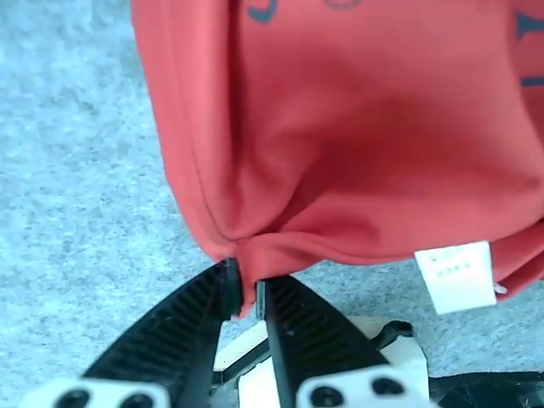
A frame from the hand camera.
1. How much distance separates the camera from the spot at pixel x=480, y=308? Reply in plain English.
Close to 19.9 cm.
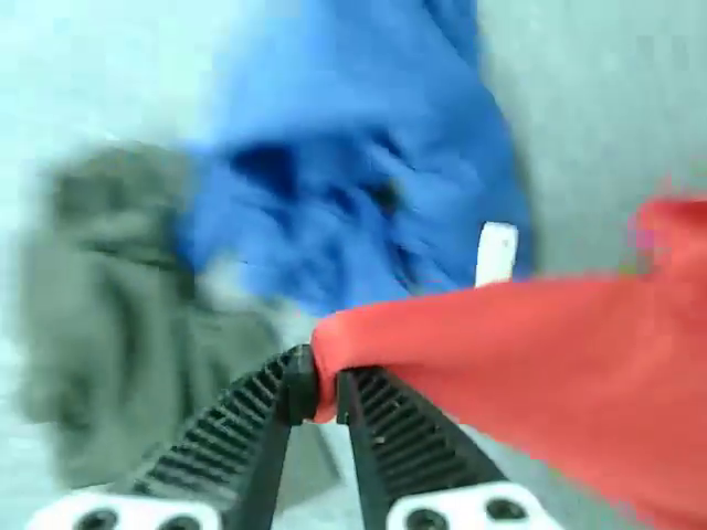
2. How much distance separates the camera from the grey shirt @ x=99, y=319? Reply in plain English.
Close to 28.1 cm.
